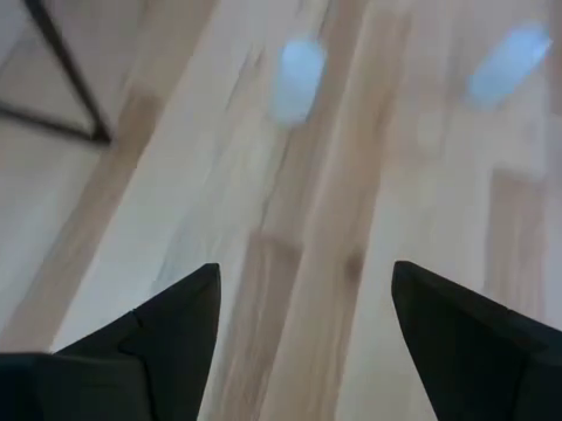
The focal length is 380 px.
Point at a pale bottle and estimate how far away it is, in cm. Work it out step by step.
Location: (296, 80)
Edges: (275, 76), (319, 84)
Span in pixels = √((319 - 275)² + (84 - 76)²) = 45 px
Physical span ≈ 3.1 cm
Distance = focal length · physical span / span in pixels = 380 · 3.1 / 45 = 26.2 cm
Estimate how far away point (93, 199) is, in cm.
26.2
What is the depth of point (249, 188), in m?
0.28
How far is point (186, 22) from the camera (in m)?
0.33
